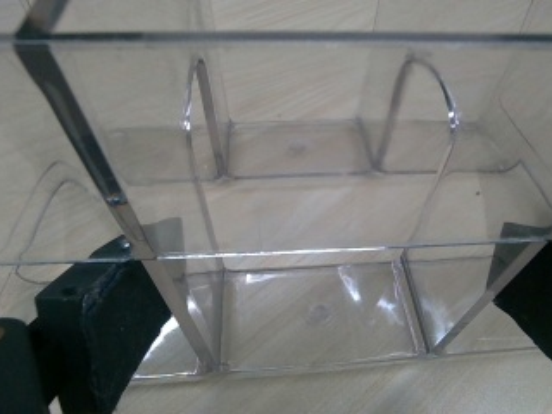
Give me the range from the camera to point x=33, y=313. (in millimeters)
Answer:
157
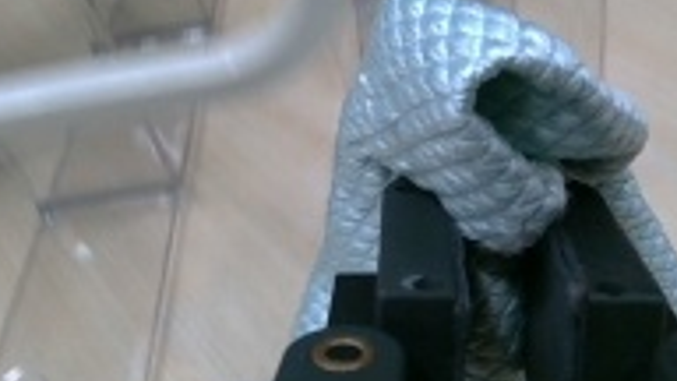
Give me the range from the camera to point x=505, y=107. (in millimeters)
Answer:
91
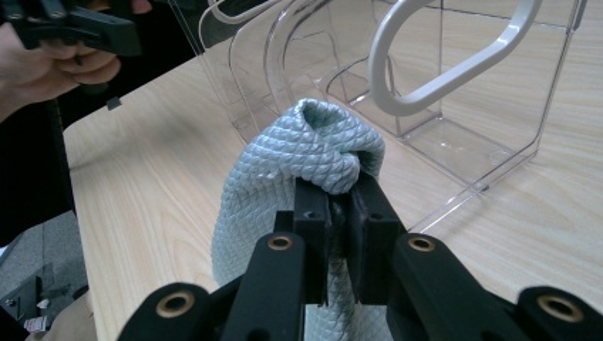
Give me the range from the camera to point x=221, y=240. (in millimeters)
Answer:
118
